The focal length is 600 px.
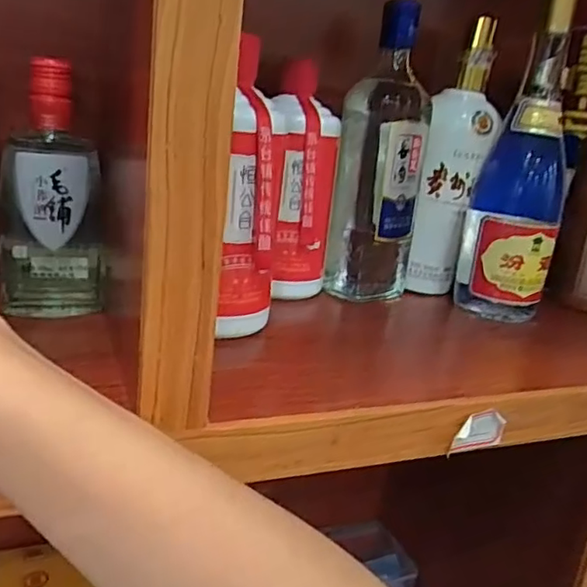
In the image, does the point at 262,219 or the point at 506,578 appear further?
the point at 506,578

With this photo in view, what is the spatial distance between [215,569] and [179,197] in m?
0.141

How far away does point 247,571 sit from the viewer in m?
0.214

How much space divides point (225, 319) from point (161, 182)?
0.566 ft

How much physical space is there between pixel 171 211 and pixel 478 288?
328 mm

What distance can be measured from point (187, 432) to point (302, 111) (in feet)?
0.909

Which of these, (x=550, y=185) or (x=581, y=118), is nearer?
(x=550, y=185)

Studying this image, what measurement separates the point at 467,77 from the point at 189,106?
0.371m

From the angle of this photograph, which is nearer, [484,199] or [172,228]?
[172,228]

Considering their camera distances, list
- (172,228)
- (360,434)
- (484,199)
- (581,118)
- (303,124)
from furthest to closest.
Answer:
(581,118), (484,199), (303,124), (360,434), (172,228)

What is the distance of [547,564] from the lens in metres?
0.502

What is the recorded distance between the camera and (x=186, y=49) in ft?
0.748

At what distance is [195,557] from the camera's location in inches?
8.29

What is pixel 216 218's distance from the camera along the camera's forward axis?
0.251 m

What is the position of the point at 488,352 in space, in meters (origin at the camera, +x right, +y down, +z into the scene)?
(0.165, 0.050, 0.511)

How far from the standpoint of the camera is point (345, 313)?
53.9cm

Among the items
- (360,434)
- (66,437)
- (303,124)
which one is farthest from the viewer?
(303,124)

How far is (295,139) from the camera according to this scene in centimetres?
45.7

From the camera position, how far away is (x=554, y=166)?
48.7 cm

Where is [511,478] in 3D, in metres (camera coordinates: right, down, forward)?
(0.185, 0.158, 0.512)

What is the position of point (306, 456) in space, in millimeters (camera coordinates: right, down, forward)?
(7, 85, 311)

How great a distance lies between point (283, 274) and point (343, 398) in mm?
130

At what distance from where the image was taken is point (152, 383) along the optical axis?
26.3 cm
